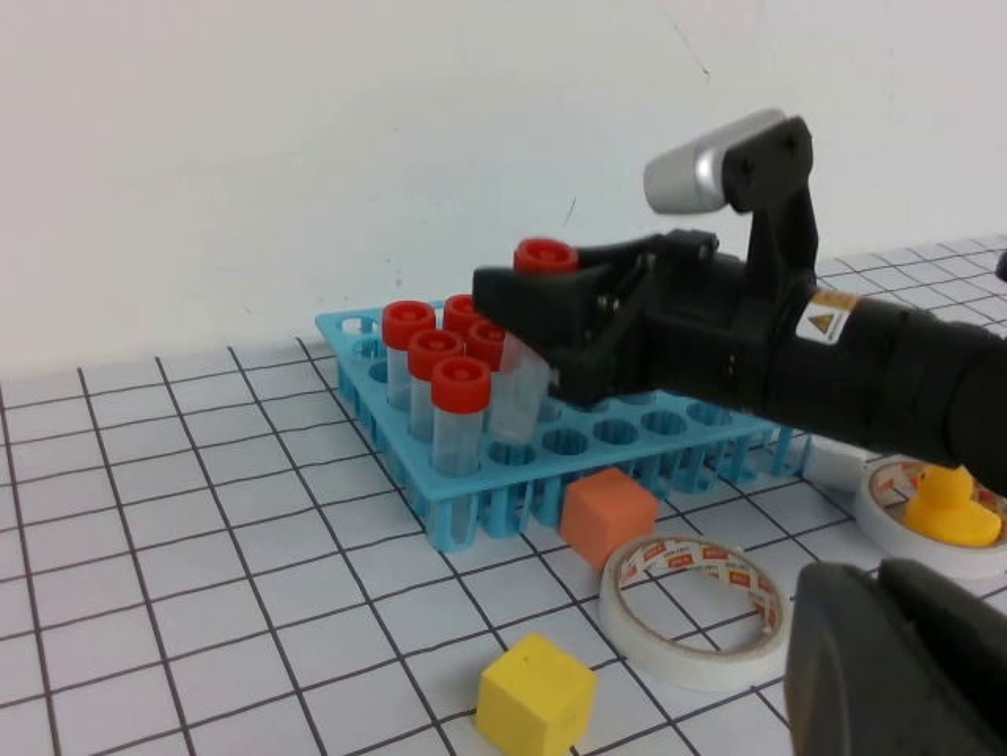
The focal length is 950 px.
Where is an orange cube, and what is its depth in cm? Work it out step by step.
Position in the image: (609, 517)
Edge pixels: (571, 547), (636, 482)
Span in pixels = sqrt((636 - 571)^2 + (547 - 482)^2) = 92 px
Actual span ≈ 4.9 cm
Depth = focal length * actual span / span in pixels = 950 * 4.9 / 92 = 50.6 cm
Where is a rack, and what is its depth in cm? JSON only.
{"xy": [455, 507], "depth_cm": 48.8}
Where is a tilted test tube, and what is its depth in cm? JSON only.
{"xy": [523, 386], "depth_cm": 46.9}
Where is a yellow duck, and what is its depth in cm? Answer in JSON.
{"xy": [957, 504], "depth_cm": 53.0}
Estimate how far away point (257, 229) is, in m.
0.64
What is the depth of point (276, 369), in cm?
65.0
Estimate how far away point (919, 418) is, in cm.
35.5
